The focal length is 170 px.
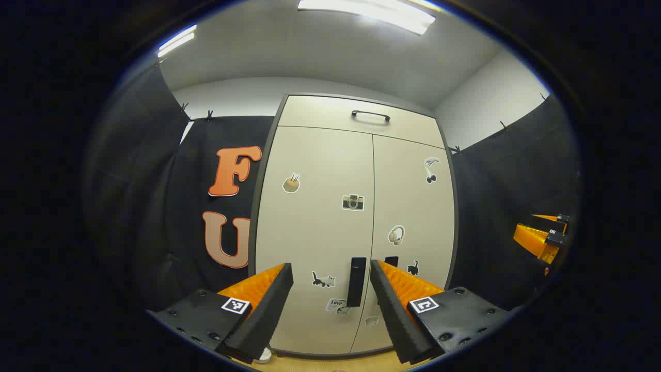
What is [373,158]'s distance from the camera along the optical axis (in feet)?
1.291

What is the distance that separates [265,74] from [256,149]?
169.5 cm

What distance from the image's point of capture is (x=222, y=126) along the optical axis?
85.1cm

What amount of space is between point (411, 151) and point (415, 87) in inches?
78.01

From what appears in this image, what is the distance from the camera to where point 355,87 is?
176.2 cm

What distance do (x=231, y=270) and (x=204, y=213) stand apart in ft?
1.244

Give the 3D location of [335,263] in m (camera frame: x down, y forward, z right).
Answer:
(0.184, 0.319, 0.013)

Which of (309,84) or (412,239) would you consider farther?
(309,84)

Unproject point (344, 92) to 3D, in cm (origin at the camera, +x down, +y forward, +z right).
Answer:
(-133.2, 170.8, 18.2)

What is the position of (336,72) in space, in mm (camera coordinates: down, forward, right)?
(-1633, 1574, 82)

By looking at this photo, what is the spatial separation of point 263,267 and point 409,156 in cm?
47.8

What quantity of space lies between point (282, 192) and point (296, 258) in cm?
16.7

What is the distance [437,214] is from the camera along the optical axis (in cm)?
34.9

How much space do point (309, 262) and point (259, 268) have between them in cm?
11.7

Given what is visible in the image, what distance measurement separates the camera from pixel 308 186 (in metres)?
0.364

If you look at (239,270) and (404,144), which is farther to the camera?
(239,270)

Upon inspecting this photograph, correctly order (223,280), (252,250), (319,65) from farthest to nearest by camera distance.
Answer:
(319,65) > (223,280) > (252,250)

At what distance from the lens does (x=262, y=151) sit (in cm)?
84.6

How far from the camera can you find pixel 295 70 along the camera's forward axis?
1541mm

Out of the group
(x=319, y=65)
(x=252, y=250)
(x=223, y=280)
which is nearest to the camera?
(x=252, y=250)

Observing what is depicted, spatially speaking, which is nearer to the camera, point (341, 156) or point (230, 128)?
point (341, 156)

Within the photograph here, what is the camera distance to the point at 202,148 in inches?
30.78

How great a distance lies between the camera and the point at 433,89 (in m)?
1.447
